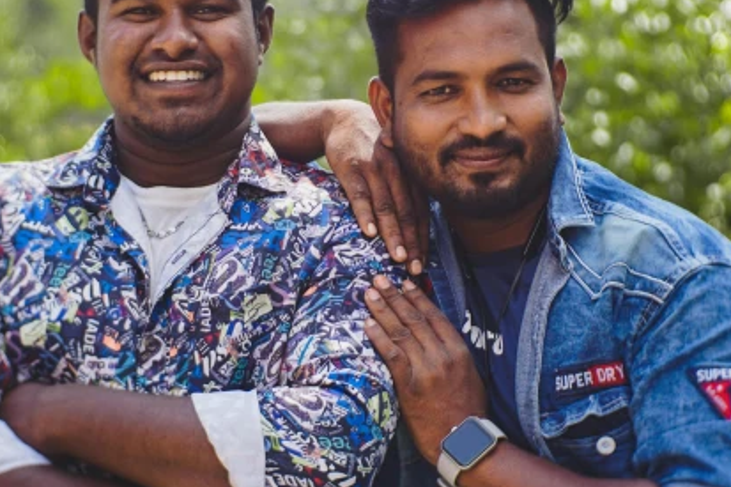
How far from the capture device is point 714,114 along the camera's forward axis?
452cm

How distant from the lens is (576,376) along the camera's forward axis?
2.19 meters

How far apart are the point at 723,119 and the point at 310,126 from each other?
7.66ft

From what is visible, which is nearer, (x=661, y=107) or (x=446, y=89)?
(x=446, y=89)

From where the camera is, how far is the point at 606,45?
4330 mm

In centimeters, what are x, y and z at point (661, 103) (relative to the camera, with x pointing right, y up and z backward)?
(105, 50, -439)

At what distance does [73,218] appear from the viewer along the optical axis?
2284 mm

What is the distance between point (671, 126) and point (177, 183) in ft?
8.70

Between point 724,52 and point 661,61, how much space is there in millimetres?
216

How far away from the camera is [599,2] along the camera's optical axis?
4.15 m

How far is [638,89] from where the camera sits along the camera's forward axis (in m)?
4.40

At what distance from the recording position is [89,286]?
2217 millimetres

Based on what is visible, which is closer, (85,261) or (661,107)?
(85,261)

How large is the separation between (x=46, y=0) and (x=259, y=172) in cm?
2893

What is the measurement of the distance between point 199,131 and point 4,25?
1714 centimetres

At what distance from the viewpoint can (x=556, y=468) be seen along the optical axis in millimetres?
2057

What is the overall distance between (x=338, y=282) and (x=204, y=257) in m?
0.25

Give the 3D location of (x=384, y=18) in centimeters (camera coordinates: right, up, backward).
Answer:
(4, 42, -231)

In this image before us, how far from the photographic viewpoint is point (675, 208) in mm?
2288

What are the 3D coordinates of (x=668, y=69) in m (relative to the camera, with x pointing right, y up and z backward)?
(1.06, 0.61, -4.32)
